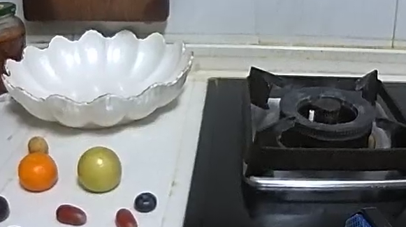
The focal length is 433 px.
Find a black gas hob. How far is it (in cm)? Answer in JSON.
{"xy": [404, 160], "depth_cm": 40.7}
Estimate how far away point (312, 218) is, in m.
0.387
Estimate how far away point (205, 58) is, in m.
0.760
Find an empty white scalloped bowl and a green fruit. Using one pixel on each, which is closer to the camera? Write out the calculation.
Empty white scalloped bowl: at (100, 77), depth ≈ 72.5 cm
Green fruit: at (100, 169), depth ≈ 43.7 cm
Comparison: 43.7 < 72.5
Answer: green fruit
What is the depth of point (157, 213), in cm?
41.6
